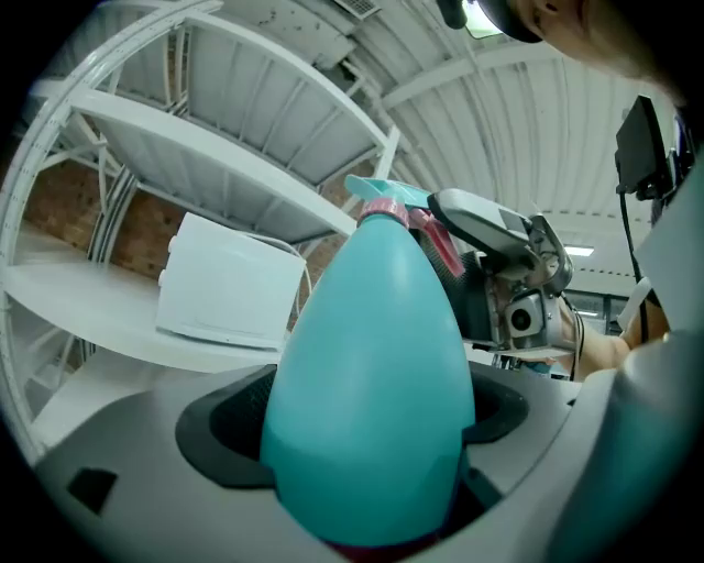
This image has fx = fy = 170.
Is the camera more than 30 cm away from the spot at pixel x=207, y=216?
yes
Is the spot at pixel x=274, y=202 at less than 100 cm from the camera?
yes
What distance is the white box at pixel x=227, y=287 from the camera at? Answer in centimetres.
30.0
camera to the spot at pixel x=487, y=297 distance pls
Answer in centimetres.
14.1
